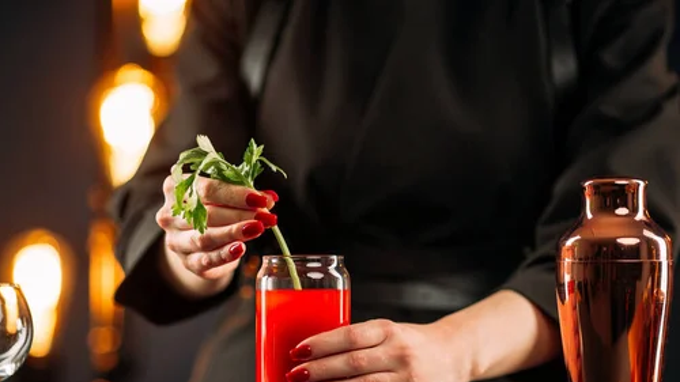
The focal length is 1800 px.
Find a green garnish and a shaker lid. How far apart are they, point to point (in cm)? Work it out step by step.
Green garnish: pixel (225, 174), depth ≈ 125.9 cm
Shaker lid: pixel (616, 241), depth ≈ 121.2 cm
Gap across the image ≈ 26.9 cm
Depth gap = 125.9 - 121.2 = 4.7 cm
Straight-line distance = √(gap across the image² + depth gap²) = √(26.9² + 4.7²) = 27.3 cm
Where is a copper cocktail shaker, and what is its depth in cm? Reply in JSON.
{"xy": [614, 328], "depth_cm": 121.8}
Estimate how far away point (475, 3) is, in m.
1.78
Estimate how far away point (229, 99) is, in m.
1.81
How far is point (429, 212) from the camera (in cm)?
173.5
